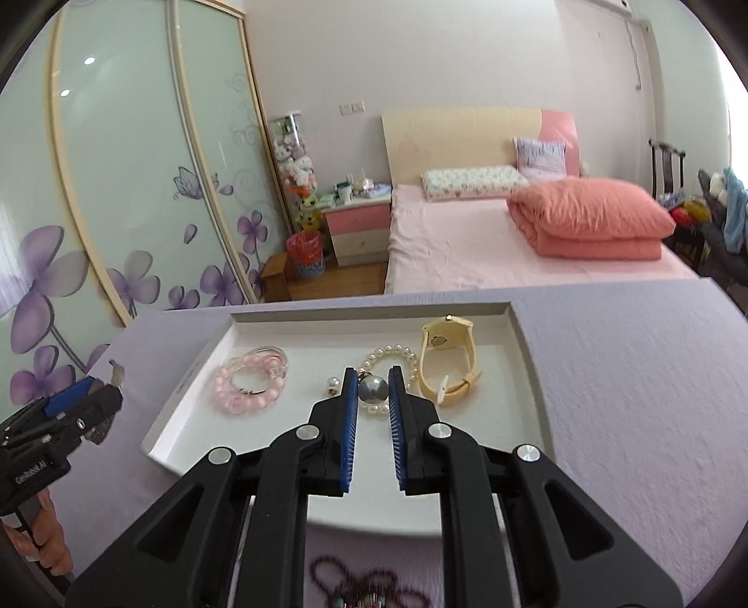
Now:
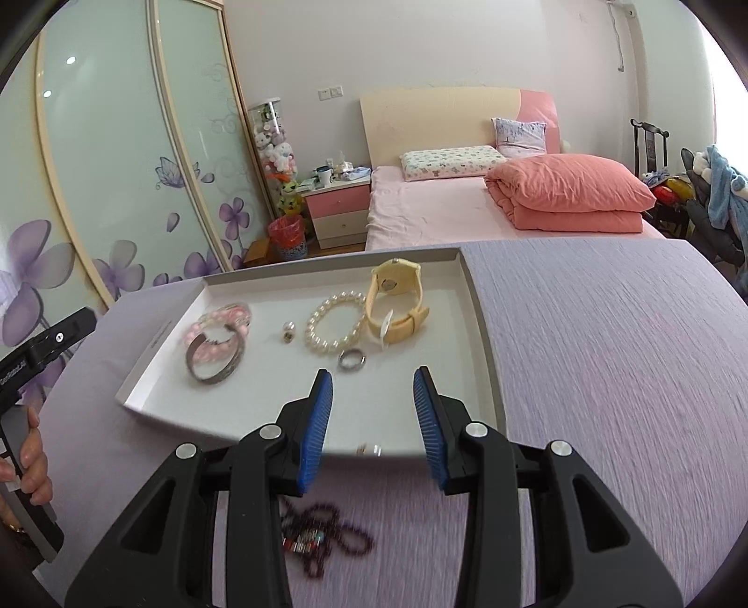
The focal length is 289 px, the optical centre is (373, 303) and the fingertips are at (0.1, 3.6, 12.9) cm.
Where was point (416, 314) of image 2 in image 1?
[471, 379]
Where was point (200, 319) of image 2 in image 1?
[229, 362]
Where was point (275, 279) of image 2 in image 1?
[312, 323]
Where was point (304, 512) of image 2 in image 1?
[363, 578]
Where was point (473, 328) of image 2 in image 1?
[524, 390]
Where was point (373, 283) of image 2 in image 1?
[425, 341]
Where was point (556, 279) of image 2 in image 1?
[595, 331]
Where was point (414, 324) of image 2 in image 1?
[468, 388]
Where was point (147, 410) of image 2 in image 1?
[173, 462]
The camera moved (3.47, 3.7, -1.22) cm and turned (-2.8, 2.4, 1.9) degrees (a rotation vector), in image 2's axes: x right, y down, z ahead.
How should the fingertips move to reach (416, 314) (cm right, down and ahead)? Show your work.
Same point in image 1: (471, 379)
Lens distortion: too large to triangulate
Depth ≈ 22.9 cm
Right of the camera = (x - centre x) * depth / focal length = (416 - 373) * 22.9 / 289 = 3.4 cm
Down from the camera = (y - centre y) * depth / focal length = (314 - 303) * 22.9 / 289 = 0.9 cm
From the fingertips = (right, down, depth) - fingertips = (3.4, 0.9, 22.9) - (0.1, 3.6, 12.9) = (3.3, -2.7, 10.0) cm
Would closing now pinch that exact spot? no
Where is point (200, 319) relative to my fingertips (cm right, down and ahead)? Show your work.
Same point in image 1: (229, 362)
Lens distortion: too large to triangulate
Depth ≈ 30.0 cm
Right of the camera ≈ -20.6 cm
Down from the camera ≈ 1.9 cm
From the fingertips = (right, down, depth) - fingertips = (-20.6, 1.9, 30.0) - (0.1, 3.6, 12.9) = (-20.7, -1.7, 17.1) cm
Would closing now pinch that exact spot? no
